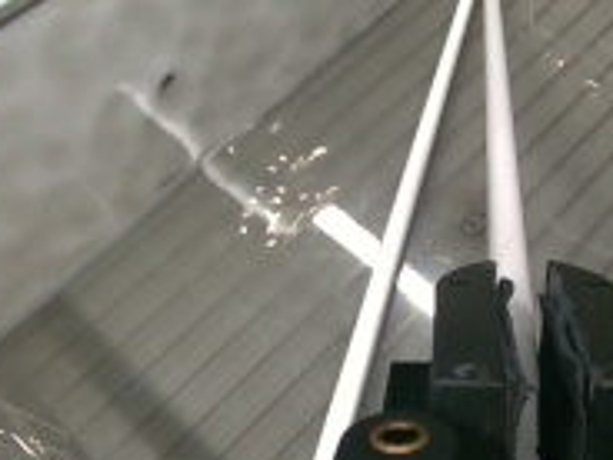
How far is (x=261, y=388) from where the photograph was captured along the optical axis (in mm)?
190

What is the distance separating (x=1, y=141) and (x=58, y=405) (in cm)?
6.9

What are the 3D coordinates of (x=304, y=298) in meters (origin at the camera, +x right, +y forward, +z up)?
(0.000, 0.199, -0.019)

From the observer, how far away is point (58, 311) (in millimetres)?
211

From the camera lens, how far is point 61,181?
7.64 inches

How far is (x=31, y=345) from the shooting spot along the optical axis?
20.8 centimetres

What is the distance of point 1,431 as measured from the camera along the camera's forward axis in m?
0.20

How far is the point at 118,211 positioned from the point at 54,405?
54 millimetres

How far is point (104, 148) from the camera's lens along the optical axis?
198 millimetres

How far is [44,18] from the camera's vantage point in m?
0.17

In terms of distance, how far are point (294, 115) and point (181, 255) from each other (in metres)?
0.06

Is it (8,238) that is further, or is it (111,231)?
(111,231)

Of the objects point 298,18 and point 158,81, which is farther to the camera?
point 298,18

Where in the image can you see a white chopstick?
(498,151)

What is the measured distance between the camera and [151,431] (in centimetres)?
19.0

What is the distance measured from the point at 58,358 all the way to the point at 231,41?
0.10 metres

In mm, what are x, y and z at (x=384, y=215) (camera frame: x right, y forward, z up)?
(23, 207, 4)
